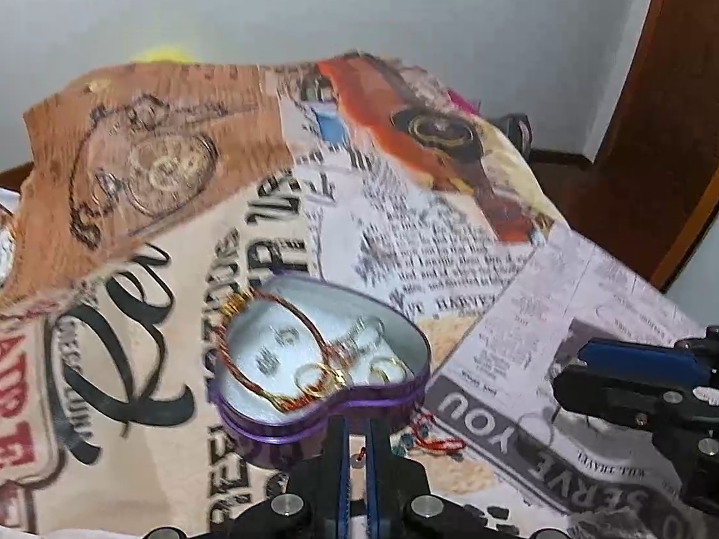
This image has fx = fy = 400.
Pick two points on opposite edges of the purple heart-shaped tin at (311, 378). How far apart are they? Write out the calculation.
Physical span: about 9.2 cm
Edges: (218, 350), (413, 410)
Span in the image = sqrt((413 - 218)^2 + (410 - 350)^2) = 204 px
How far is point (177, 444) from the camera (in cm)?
17.9
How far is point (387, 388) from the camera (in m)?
0.173
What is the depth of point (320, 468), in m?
0.093
